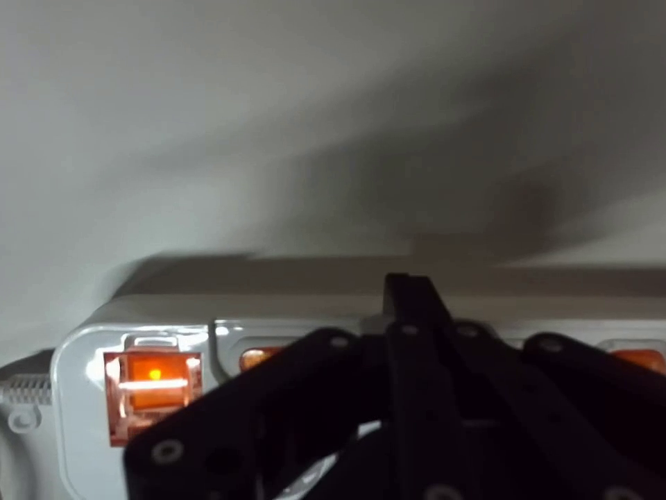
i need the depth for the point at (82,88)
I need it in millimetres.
190mm.
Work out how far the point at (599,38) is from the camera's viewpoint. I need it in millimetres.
196mm.
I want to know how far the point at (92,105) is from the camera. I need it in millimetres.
191mm.
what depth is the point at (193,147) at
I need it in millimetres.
196mm.
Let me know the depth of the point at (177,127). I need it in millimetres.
195mm.
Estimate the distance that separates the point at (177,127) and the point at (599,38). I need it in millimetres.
164mm.
